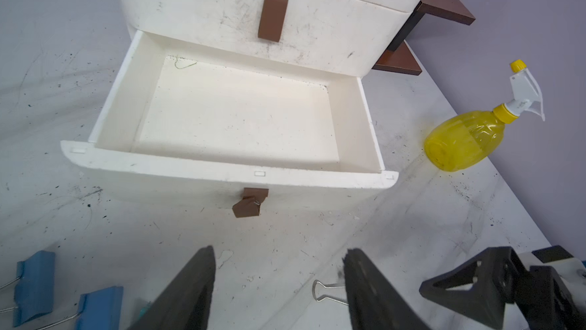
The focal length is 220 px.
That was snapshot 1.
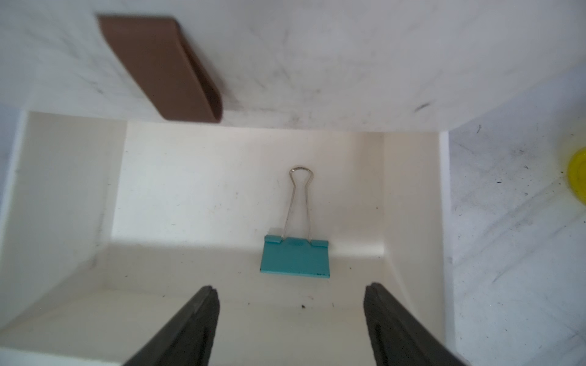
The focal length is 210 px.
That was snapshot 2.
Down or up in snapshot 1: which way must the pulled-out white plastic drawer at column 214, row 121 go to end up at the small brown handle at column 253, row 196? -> Down
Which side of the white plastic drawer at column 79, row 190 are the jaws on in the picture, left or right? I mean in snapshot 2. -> Right
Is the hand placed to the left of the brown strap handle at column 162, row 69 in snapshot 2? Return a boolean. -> False
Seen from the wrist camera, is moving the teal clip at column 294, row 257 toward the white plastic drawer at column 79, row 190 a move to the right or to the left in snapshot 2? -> Left
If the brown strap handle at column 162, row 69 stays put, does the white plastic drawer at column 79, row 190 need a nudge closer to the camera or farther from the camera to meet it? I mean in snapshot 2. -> Closer
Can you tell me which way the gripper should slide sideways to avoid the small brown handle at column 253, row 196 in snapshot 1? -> Right
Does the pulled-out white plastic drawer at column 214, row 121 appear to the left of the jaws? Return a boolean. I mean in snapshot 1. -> True
